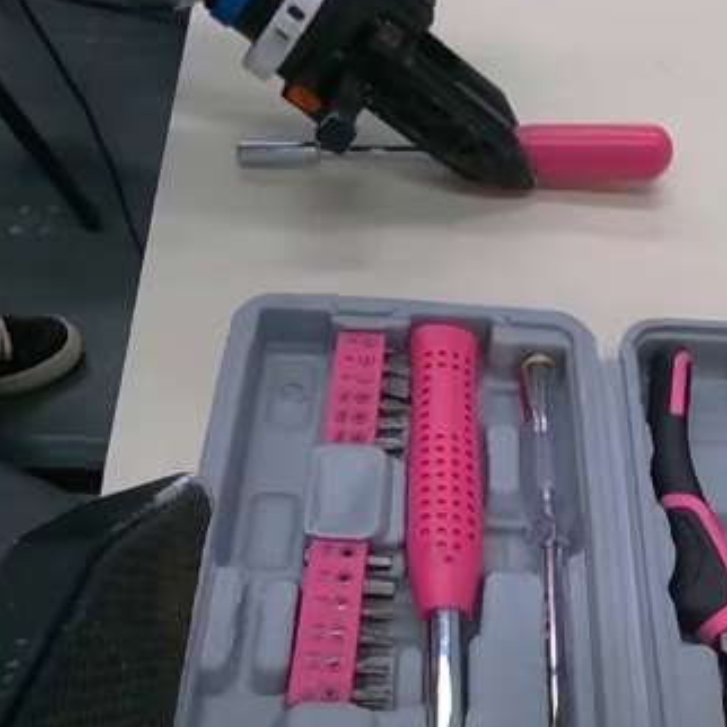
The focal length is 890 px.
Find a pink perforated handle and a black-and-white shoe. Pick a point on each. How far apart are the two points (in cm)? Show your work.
Pink perforated handle: pixel (443, 452), depth: about 26.0 cm
Black-and-white shoe: pixel (23, 355), depth: about 110.2 cm
Offset in the image plane: about 54.1 cm
Depth offset = 110.2 - 26.0 = 84.2 cm
Straight-line distance = sqrt(offset in the image plane^2 + depth offset^2) = sqrt(54.1^2 + 84.2^2) = 100.1 cm
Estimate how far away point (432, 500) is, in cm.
25.1
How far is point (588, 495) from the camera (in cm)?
25.4
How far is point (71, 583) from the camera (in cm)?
6.8
